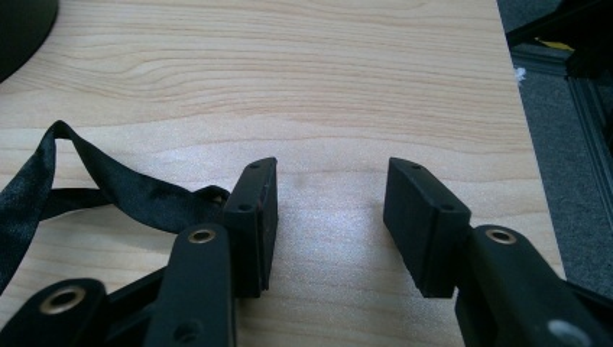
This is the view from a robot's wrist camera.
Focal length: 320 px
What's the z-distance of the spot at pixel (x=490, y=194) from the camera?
11.6 centimetres
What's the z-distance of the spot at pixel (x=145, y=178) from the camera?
10.5 centimetres
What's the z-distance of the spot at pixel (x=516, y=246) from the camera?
6.3 centimetres
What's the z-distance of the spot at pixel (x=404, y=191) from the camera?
8.2 centimetres
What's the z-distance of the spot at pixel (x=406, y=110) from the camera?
13.5 centimetres
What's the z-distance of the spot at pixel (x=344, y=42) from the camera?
15.7 centimetres
